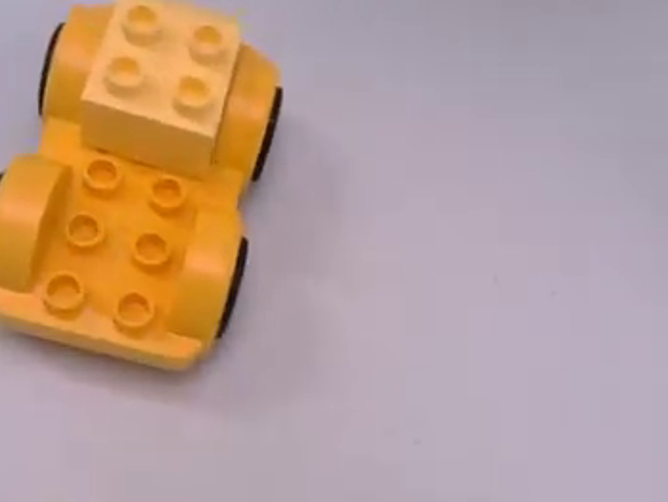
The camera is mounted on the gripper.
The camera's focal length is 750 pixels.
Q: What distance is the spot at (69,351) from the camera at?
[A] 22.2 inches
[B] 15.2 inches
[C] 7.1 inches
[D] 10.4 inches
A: C
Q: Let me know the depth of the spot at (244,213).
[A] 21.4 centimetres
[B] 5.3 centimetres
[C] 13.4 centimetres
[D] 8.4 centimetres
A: A
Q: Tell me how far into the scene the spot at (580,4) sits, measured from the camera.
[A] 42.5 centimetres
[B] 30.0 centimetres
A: B
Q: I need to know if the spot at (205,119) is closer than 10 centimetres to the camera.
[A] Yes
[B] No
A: B
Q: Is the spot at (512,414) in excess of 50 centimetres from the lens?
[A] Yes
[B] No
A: B
